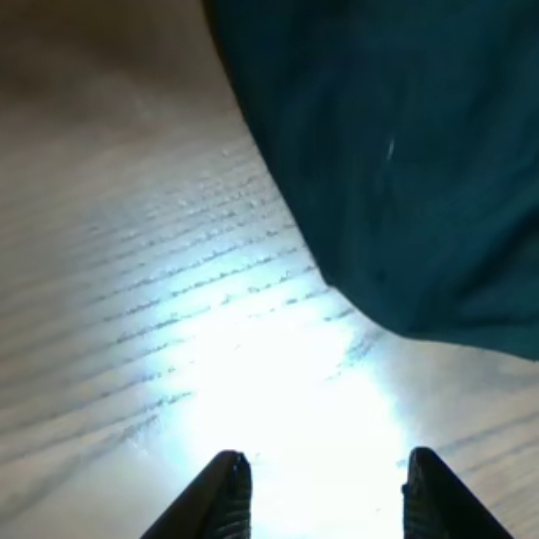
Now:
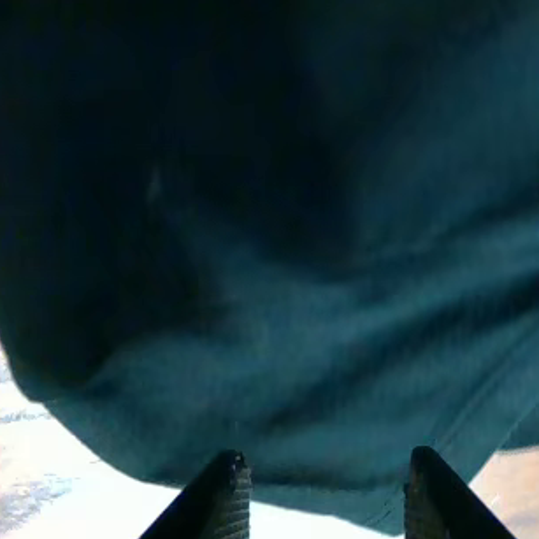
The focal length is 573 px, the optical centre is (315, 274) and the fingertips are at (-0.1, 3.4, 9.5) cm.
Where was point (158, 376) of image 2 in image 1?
[399, 272]
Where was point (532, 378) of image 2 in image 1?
out of view
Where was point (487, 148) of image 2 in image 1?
out of view
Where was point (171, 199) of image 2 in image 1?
[396, 160]
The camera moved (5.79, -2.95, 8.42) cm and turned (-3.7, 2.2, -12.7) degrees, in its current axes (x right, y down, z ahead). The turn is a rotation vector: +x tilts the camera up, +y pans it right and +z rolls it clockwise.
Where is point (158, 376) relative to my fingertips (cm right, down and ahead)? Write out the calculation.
In image 1: (399, 272)
Lens distortion: small
Without the rotation = (399, 272) rotated by (3.7, -2.2, 12.7) degrees = (379, 251)
Parallax in x = 379 − 158 = 221 px
Pixels from centre = 379 − 315 = 64 px
Depth = (focal length × move right − pixels from centre × move ahead) ÷ parallax = (573 × 5.79 − 64 × 8.42) ÷ 221 = (3317.67 − 538.88) ÷ 221 = 2778.79 ÷ 221 = 12.6 cm
Right of the camera = (x − centre x) × depth ÷ focal length = (158 − 315) × 12.6 ÷ 573 = -3.5 cm
Down from the camera = (y − centre y) × depth ÷ focal length = (376 − 274) × 12.6 ÷ 573 = 2.2 cm
Offset = (right, down, depth) − fingertips = (-3.5, 2.2, 12.6) − (-0.1, 3.4, 9.5) = (-3.4, -1.2, 3.1) cm
Would closing now pinch that exact spot? no
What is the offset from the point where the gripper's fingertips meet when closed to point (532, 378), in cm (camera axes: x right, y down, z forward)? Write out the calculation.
In image 1: out of view, so can't triangulate
Estimated depth ≈ 13.0 cm
Right of the camera = (x − centre x) × depth ÷ focal length = (532 − 315) × 13.0 ÷ 573 = 4.9 cm
Down from the camera = (y − centre y) × depth ÷ focal length = (378 − 274) × 13.0 ÷ 573 = 2.4 cm
Offset = (right, down, depth) − fingertips = (4.9, 2.4, 13.0) − (-0.1, 3.4, 9.5) = (5.0, -1.0, 3.5) cm
Would closing now pinch that exact spot? no
